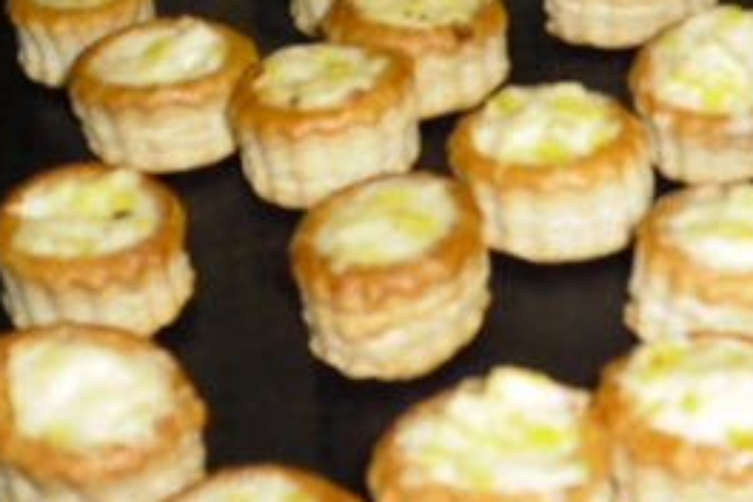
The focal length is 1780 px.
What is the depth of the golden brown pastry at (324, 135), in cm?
43.1
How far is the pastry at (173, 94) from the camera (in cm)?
50.5
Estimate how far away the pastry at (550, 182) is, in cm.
42.4
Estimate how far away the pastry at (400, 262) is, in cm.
39.0
